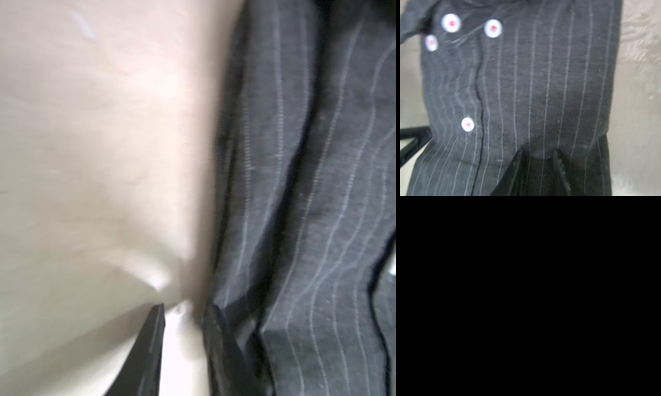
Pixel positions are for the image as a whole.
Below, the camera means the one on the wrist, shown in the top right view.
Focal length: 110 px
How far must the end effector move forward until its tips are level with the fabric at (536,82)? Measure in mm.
21mm more.
